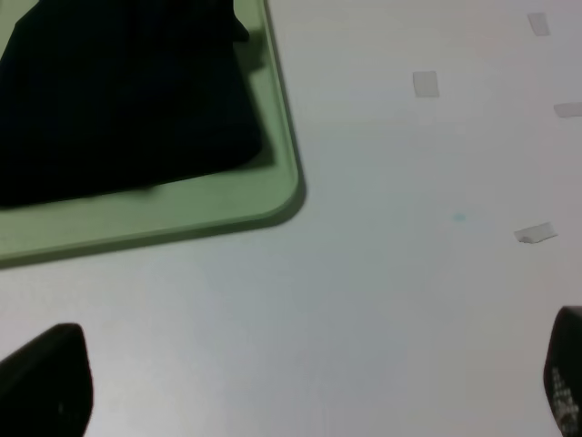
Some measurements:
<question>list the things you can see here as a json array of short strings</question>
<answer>["green tray", "dark fabric", "white tabletop", "grey tape-like patches", "black gripper fingers"]</answer>
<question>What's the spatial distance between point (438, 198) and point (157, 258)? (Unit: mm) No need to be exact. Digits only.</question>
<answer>214</answer>
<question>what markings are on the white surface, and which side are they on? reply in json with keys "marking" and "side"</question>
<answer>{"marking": "small greyish tape-like patches", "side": "right"}</answer>
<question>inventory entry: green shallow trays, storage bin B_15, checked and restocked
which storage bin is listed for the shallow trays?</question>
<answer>the shallow trays are listed in storage bin B_15.</answer>
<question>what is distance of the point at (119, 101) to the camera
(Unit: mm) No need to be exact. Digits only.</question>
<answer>408</answer>
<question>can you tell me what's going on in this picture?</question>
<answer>a pale green tray with a dark, folded-looking piece of fabric on it sits at the upper left of a plain whitish surface. a few small greyish tape-like patches are stuck on the surface at the right, and the dark tips of a gripper poke in at the lower left and right edges.</answer>
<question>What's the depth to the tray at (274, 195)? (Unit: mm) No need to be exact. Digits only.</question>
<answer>424</answer>
